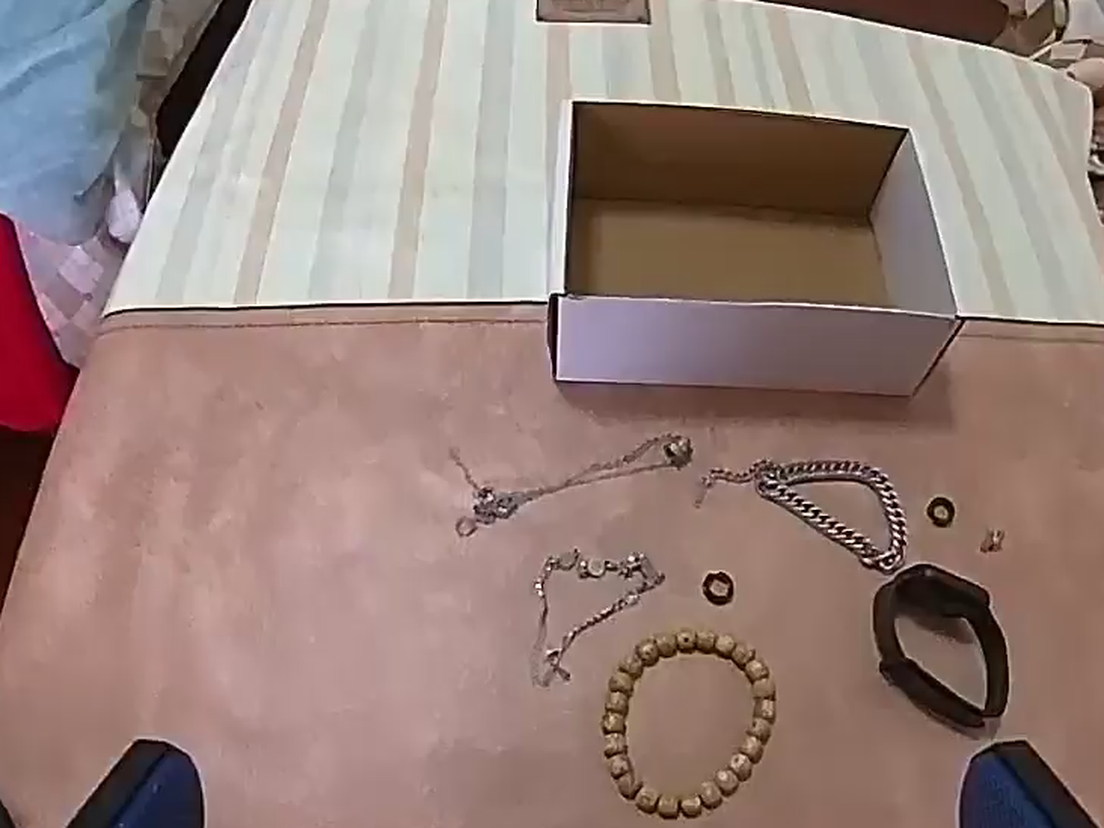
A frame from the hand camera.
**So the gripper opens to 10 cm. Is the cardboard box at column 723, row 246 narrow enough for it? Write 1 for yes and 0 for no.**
0

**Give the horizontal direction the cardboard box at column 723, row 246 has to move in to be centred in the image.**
Left.

